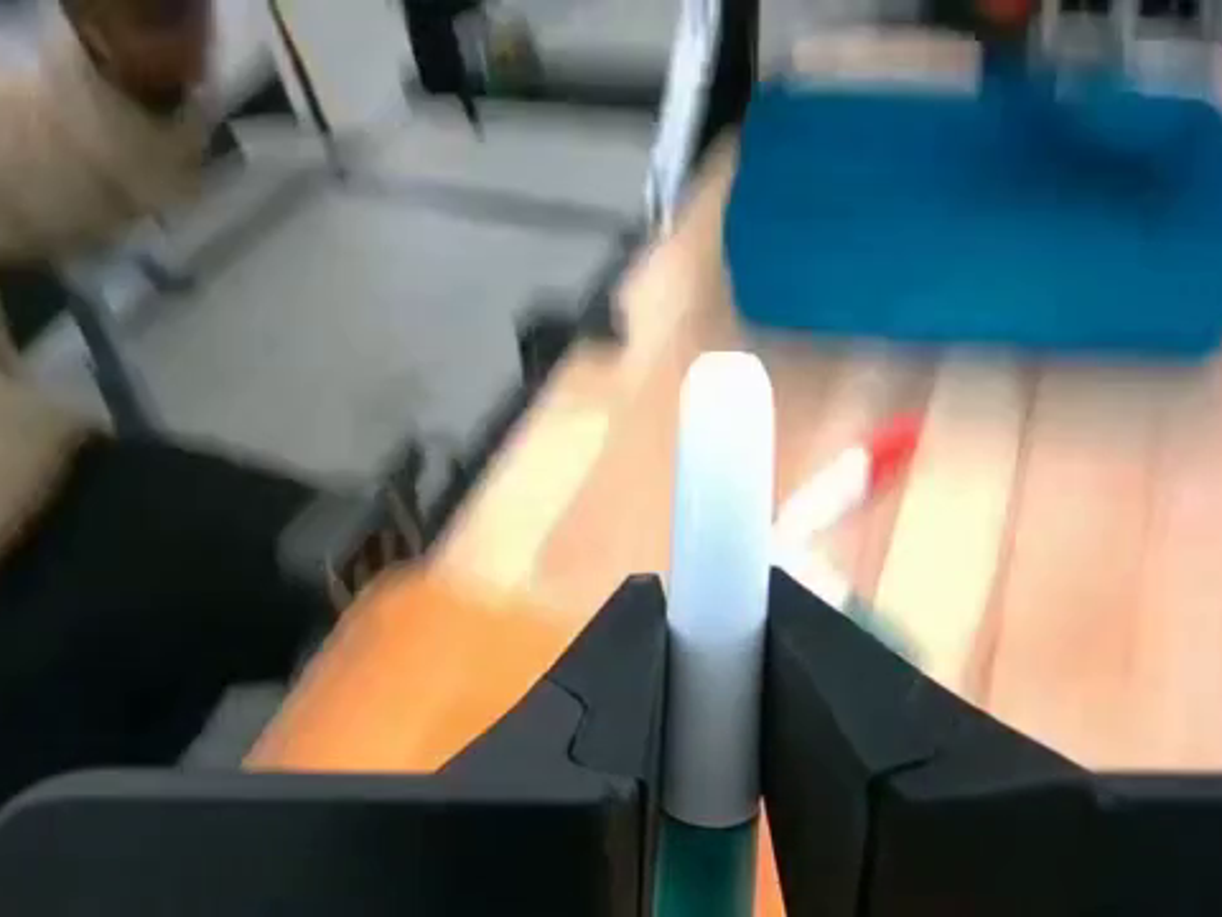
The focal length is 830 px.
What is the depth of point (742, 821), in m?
0.087
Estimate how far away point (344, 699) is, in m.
0.272
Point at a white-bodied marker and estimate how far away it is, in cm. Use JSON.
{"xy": [724, 510], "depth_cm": 8.8}
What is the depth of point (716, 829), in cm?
8.7
